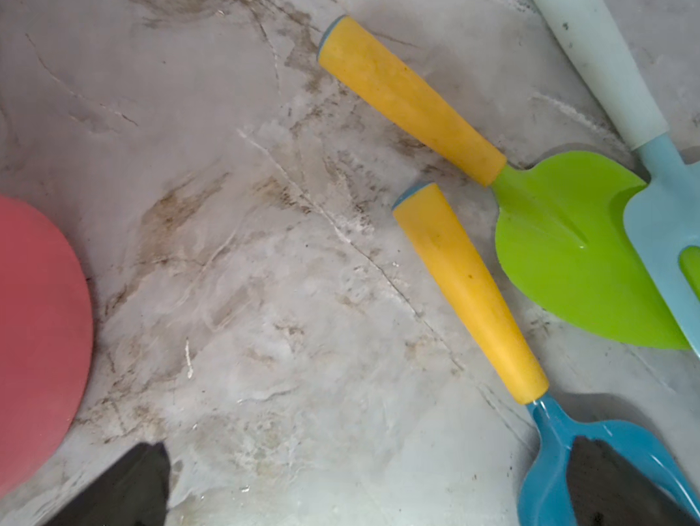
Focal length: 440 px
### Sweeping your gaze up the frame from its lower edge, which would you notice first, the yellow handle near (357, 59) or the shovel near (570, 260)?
The shovel.

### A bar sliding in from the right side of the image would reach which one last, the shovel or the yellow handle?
The yellow handle.

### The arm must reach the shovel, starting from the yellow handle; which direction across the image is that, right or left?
Right.

